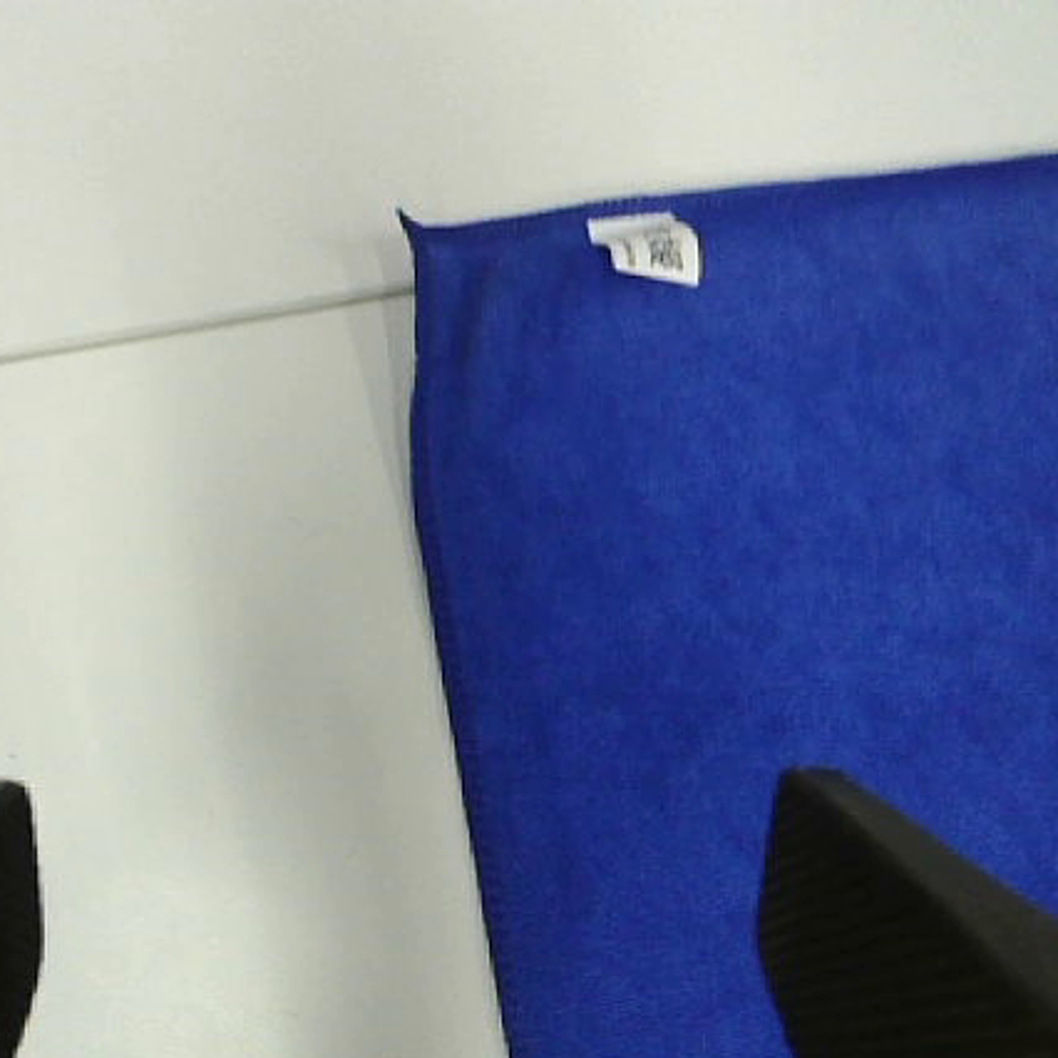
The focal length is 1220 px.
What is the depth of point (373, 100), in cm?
36.0
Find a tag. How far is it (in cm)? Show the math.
Pixel: (654, 247)
Endpoints: (590, 232), (698, 252)
Size in the image = sqrt((698 - 590)^2 + (252 - 232)^2) = 110 px
Actual size: about 3.2 cm
Depth = focal length * actual size / size in the image = 1220 * 3.2 / 110 = 35.5 cm
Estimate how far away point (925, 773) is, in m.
0.340
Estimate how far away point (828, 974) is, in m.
0.106
